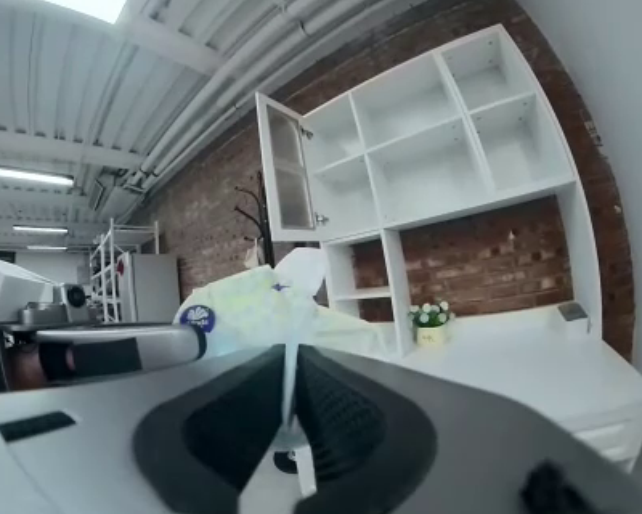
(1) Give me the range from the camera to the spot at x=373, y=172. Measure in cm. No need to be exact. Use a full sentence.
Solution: The picture puts the spot at x=373, y=172 at a depth of 95 centimeters.
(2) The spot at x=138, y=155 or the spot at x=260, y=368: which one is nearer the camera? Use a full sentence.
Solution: Between the spot at x=138, y=155 and the spot at x=260, y=368, the one more in the foreground is the spot at x=260, y=368.
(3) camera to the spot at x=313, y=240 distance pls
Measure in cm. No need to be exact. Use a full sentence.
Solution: The spot at x=313, y=240 is at a depth of 103 centimeters.
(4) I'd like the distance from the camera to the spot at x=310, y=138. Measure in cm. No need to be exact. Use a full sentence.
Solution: The spot at x=310, y=138 appears at a camera distance of 113 centimeters.
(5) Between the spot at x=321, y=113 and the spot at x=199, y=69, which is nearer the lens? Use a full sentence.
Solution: Out of the spot at x=199, y=69 and the spot at x=321, y=113, closest to the camera is the spot at x=321, y=113.
